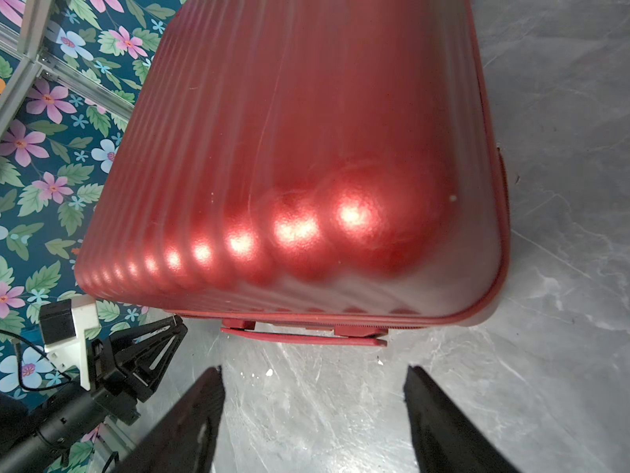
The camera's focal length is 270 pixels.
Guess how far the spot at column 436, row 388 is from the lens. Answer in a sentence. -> I'd estimate 81 mm.
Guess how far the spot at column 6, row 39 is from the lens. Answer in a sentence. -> I'd estimate 562 mm.
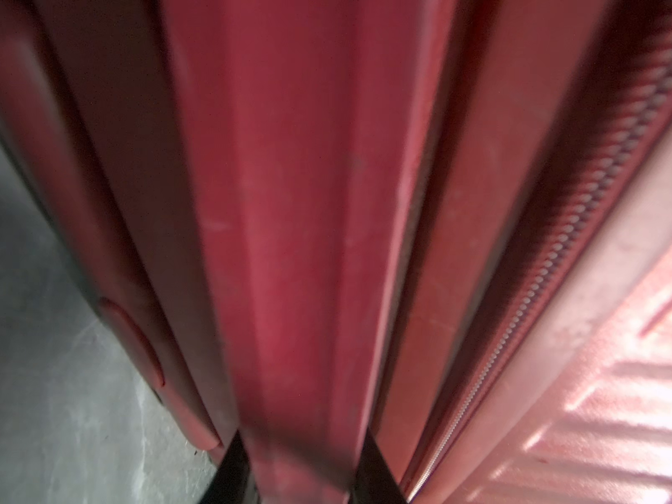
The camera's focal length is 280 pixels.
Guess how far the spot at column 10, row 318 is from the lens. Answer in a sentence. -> I'd estimate 64 mm.
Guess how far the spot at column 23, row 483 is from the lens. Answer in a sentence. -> I'd estimate 69 mm.
